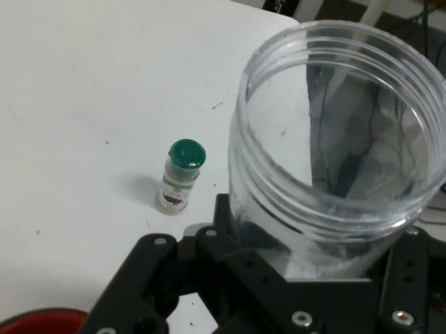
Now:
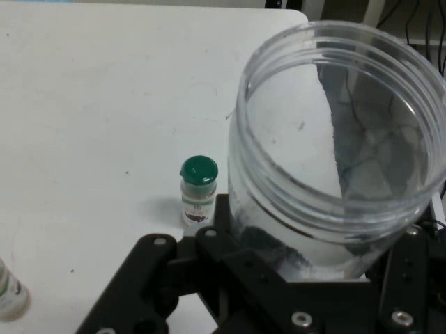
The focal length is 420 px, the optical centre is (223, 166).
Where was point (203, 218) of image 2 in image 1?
[180, 201]
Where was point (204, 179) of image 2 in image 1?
[190, 164]
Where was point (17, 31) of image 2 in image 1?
out of view
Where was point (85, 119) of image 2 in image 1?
[71, 82]
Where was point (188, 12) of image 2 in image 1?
out of view
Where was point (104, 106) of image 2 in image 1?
[93, 73]
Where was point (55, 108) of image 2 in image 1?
[41, 65]
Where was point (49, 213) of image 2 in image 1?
[21, 171]
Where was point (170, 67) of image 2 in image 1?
[164, 47]
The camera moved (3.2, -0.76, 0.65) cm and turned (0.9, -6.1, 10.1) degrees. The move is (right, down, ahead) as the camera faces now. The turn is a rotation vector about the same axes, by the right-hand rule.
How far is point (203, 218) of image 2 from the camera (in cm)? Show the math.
Match in image 1: (180, 201)
Lens distortion: small
Without the rotation = (180, 201) rotated by (-0.9, 6.1, -10.1) degrees = (232, 211)
Parallax in x = 232 - 203 = 29 px
Pixels from centre = 232 - 223 = 9 px
Depth = (focal length * move right - pixels from centre * move ahead) / parallax = (420 * 3.2 - 9 * 0.65) / 29 = (1344 - 5.85) / 29 = 1338.15 / 29 = 46.1 cm
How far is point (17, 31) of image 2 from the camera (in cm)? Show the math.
Match in image 1: out of view, so can't triangulate
Depth ~ 69.7 cm
